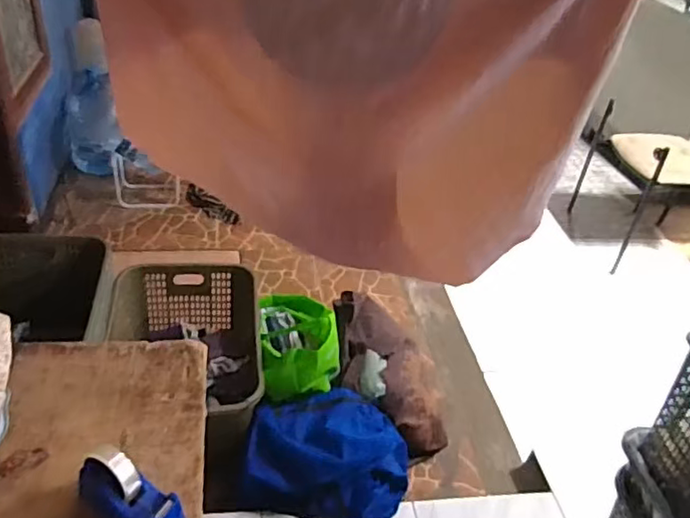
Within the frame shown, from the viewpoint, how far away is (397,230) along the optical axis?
0.355 metres

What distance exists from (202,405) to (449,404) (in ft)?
3.786

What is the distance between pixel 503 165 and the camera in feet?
1.097

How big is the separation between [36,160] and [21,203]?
276 millimetres

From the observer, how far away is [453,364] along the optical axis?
2175mm

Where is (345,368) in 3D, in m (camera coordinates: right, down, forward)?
(-0.004, 0.317, 1.769)

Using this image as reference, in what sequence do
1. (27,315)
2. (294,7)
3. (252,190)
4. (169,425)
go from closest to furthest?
(294,7) → (252,190) → (169,425) → (27,315)

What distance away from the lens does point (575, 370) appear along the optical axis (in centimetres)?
211.2

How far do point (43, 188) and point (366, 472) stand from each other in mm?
1733

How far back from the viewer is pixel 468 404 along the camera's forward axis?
79.94 inches

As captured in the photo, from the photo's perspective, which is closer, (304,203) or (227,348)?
(304,203)

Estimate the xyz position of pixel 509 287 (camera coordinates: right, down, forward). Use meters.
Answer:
(0.679, 0.114, 2.558)

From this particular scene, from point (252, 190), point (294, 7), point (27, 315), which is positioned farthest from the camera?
point (27, 315)

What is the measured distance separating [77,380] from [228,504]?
23.31 inches

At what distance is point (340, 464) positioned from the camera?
1.504 m

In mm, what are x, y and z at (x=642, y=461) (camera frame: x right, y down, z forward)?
(609, 413, 1296)

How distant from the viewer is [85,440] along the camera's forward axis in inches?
38.11

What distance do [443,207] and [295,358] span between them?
125.4 cm

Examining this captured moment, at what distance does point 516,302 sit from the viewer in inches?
98.22

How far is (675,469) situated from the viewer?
1.208 metres

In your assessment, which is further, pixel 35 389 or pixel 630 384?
pixel 630 384

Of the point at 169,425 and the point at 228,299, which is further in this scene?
the point at 228,299

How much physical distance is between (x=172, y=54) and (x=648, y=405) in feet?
6.300
